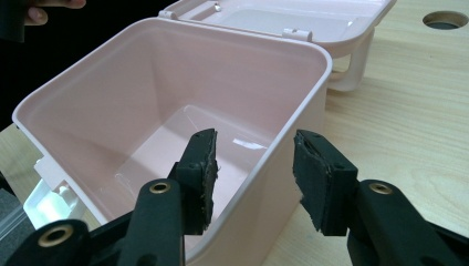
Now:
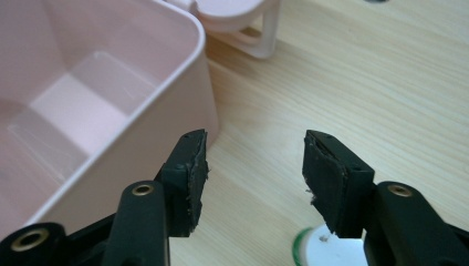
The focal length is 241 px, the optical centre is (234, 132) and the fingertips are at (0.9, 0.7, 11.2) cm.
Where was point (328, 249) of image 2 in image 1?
out of view
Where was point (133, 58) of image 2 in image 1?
[222, 105]
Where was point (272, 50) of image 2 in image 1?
[360, 82]
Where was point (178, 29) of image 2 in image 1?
[294, 62]
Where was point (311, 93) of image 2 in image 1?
[408, 119]
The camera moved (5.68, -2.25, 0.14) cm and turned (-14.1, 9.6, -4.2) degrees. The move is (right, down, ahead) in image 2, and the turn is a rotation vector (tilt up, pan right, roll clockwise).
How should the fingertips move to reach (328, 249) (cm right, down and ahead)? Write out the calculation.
In image 1: out of view, so can't triangulate
Estimated depth ≈ 15.1 cm
Right of the camera = (x − centre x) × depth / focal length = (328 − 234) × 15.1 / 241 = 5.9 cm
Down from the camera = (y − centre y) × depth / focal length = (249 − 132) × 15.1 / 241 = 7.3 cm
From the fingertips = (right, down, depth) − fingertips = (5.9, 7.3, 15.1) − (0.9, 0.7, 11.2) = (5.0, 6.6, 3.9) cm
If I closed now, would that point be between the fingertips? no
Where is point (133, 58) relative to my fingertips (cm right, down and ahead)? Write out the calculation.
In image 1: (222, 105)
Lens distortion: small
With the camera's turn undone = (222, 105) rotated by (14.1, -9.6, 4.2) degrees = (183, 38)
Disparity in x = 183 − 133 = 50 px
Pixels from centre = 183 − 234 = -51 px
Depth = (focal length × move right − pixels from centre × move ahead) / disparity = (241 × 5.68 − (-51) × 0.14) / 50 = (1368.88 − (-7.14)) / 50 = 1376.02 / 50 = 27.5 cm
Right of the camera = (x − centre x) × depth / focal length = (133 − 234) × 27.5 / 241 = -11.5 cm
Down from the camera = (y − centre y) × depth / focal length = (58 − 132) × 27.5 / 241 = -8.4 cm
From the fingertips = (right, down, depth) − fingertips = (-11.5, -8.4, 27.5) − (0.9, 0.7, 11.2) = (-12.4, -9.1, 16.3) cm
If I closed now, would that point be between the fingertips? no
